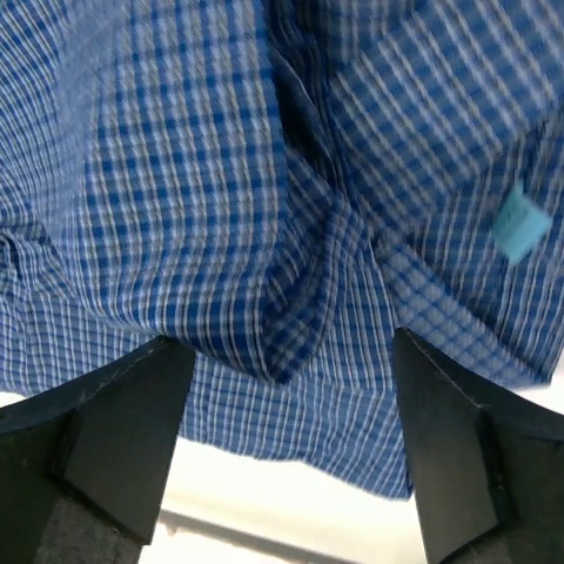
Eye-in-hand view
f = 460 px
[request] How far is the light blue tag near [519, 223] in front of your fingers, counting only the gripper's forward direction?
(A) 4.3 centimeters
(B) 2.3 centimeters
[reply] (A) 4.3 centimeters
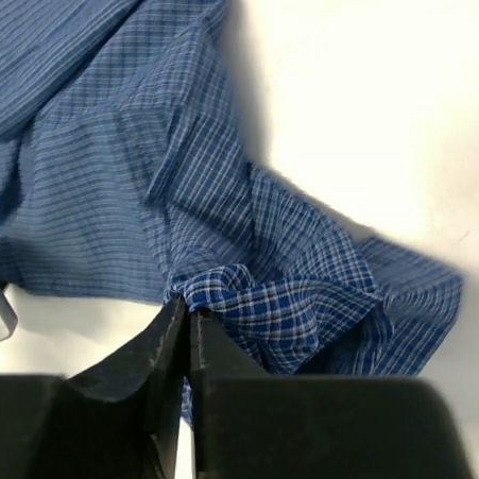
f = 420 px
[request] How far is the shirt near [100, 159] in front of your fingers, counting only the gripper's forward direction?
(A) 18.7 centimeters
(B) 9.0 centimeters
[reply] (A) 18.7 centimeters
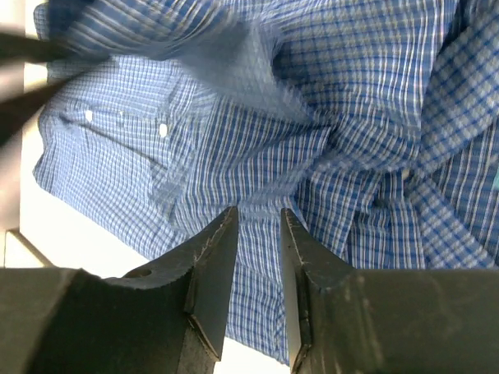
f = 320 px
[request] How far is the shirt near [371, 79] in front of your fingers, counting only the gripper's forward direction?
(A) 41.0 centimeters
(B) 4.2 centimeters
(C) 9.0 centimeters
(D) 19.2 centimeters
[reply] (C) 9.0 centimeters
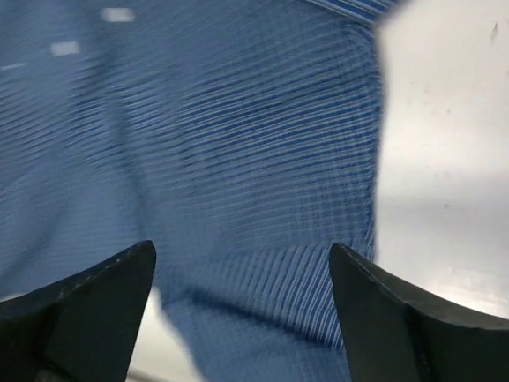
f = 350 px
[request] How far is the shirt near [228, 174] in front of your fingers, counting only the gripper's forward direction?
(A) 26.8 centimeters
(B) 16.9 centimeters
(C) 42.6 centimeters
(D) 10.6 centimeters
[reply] (B) 16.9 centimeters
